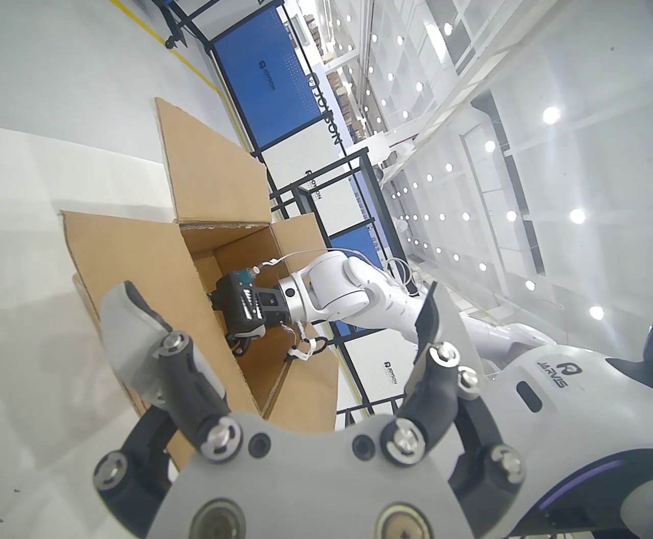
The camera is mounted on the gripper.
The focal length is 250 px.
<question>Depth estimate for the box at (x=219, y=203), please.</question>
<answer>0.31 m</answer>
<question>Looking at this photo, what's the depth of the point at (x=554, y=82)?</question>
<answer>3.08 m</answer>
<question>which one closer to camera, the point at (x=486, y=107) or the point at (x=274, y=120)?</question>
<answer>the point at (x=274, y=120)</answer>
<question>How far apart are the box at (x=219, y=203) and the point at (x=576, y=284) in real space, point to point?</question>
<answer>5.88 m</answer>
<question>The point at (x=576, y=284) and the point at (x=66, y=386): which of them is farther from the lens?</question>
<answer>the point at (x=576, y=284)</answer>
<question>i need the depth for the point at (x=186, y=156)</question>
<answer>0.25 m</answer>
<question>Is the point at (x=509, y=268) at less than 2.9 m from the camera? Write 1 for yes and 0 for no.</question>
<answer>0</answer>
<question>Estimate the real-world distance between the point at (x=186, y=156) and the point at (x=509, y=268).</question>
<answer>6.50 m</answer>
